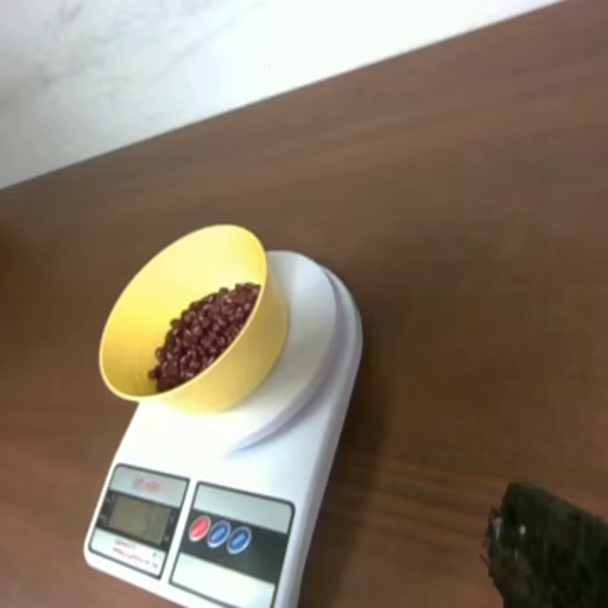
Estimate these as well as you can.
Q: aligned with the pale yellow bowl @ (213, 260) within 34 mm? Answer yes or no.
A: no
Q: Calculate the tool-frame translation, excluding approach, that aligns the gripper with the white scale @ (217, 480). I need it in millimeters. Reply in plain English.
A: The alignment correction needed for the white scale @ (217, 480) in the tool frame is 14 mm left and 147 mm down.
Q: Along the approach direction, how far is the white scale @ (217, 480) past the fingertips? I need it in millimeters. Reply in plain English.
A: 167 mm forward.
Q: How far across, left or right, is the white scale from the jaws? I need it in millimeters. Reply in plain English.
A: It's 14 mm left.
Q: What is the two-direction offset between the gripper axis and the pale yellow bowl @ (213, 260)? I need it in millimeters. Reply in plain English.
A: Move the gripper 19 mm left and 53 mm down.
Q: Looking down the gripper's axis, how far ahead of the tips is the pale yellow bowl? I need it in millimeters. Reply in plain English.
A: Still 267 mm.
